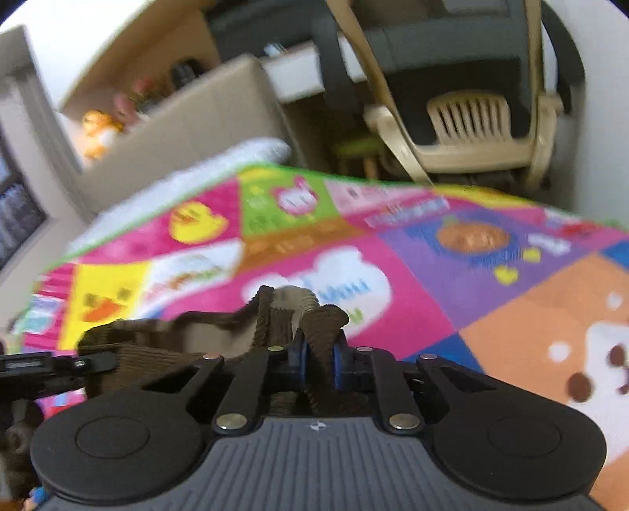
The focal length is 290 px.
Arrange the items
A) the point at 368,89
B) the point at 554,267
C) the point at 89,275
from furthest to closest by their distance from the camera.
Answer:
1. the point at 368,89
2. the point at 89,275
3. the point at 554,267

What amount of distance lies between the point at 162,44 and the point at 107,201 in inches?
39.43

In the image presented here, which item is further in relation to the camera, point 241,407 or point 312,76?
point 312,76

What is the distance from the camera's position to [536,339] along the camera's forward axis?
0.158 meters

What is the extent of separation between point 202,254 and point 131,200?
1.084 metres

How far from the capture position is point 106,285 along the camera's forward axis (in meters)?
0.455

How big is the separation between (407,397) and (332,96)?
0.639 meters

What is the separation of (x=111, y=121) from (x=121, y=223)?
104.5 cm

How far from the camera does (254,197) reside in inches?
23.78

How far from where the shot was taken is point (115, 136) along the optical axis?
1386 mm

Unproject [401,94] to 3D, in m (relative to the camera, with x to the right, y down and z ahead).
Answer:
(0.182, -0.392, 0.558)

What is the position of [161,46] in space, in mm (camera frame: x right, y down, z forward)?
(-936, -1303, 1158)

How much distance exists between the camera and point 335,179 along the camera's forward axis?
0.639m

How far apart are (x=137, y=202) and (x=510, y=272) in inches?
53.96

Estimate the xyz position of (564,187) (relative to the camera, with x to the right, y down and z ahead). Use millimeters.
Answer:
(671, -224, 575)

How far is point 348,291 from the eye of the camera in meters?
0.261

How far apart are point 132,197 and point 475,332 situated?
1.624 m

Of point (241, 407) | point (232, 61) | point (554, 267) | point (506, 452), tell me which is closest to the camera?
point (506, 452)

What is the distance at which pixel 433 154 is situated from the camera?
1.930ft

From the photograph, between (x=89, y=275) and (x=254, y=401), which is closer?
(x=254, y=401)

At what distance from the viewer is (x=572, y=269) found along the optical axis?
0.184 meters

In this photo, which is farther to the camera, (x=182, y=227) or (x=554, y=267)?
(x=182, y=227)

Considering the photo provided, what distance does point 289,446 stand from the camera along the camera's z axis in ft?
0.162
